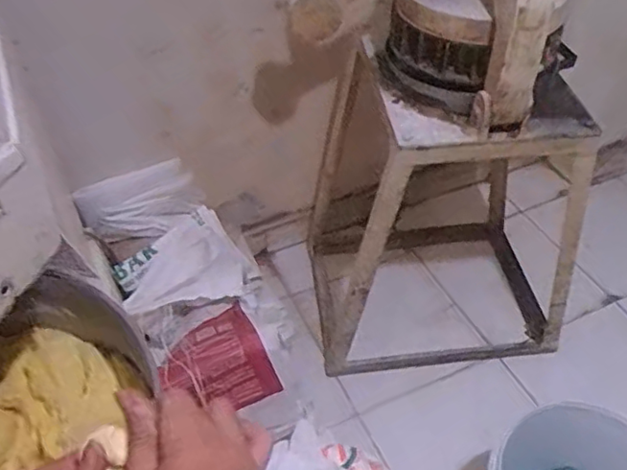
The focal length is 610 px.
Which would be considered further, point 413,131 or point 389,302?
point 389,302

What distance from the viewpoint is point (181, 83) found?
1309mm

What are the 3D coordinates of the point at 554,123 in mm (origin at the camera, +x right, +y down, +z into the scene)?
(423, -196, 1074)

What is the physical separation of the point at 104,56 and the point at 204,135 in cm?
42.3

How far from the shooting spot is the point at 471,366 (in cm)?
156.2

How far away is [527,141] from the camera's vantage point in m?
1.07

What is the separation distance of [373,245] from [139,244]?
1.865 feet

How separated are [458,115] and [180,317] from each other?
0.69 m

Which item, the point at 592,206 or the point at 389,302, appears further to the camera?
the point at 592,206

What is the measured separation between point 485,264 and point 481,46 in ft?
2.99

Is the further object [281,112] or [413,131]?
[281,112]

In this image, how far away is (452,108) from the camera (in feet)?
3.57

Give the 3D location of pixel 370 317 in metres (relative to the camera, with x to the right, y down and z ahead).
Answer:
(0.170, 0.244, 1.822)

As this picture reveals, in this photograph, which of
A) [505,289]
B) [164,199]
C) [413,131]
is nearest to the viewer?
[413,131]

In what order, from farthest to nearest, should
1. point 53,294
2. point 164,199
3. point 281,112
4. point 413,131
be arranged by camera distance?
point 281,112
point 164,199
point 413,131
point 53,294

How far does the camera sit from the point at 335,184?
1.78 metres

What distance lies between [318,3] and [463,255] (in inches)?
39.55

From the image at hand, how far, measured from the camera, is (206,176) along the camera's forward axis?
1576mm

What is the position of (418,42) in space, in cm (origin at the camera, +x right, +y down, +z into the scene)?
(18.0, -32.9, 104.9)

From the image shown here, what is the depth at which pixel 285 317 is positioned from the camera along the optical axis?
150.8 cm

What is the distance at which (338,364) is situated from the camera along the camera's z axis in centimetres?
152.5

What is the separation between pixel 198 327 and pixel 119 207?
36.3 cm

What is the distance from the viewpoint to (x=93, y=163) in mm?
1424
